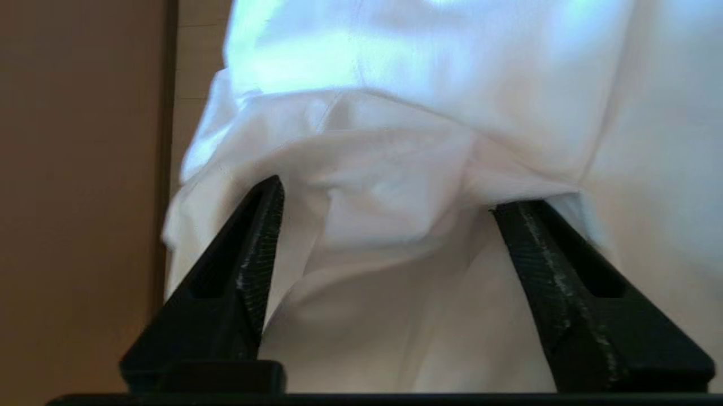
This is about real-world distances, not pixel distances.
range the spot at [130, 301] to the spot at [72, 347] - 0.15 metres
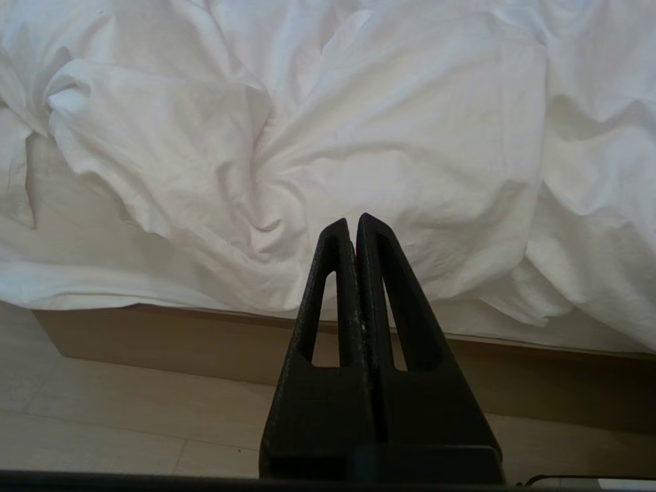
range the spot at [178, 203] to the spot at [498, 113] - 0.29 metres
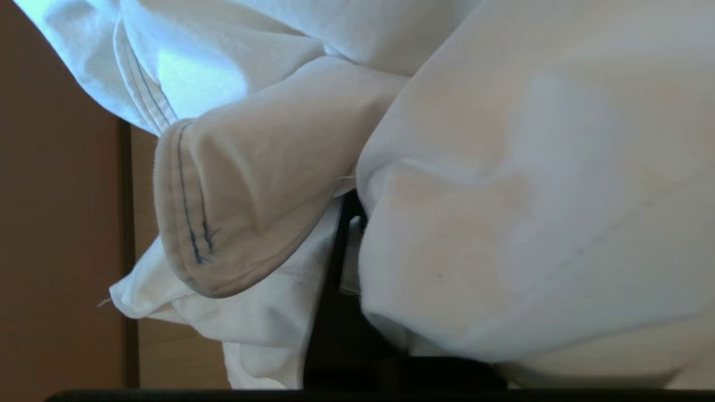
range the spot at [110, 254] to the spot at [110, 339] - 0.23 metres
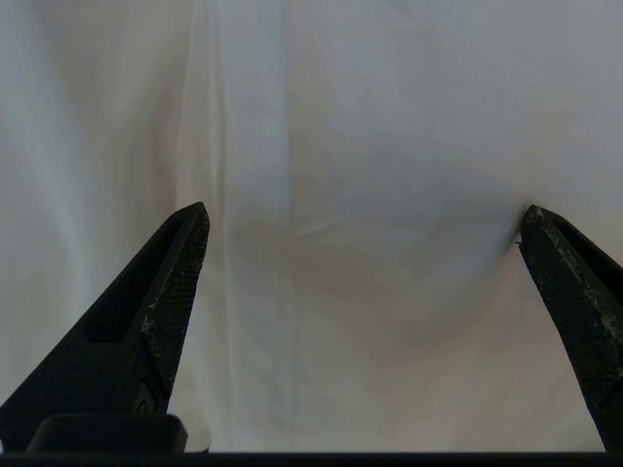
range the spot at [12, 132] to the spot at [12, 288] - 0.05 metres
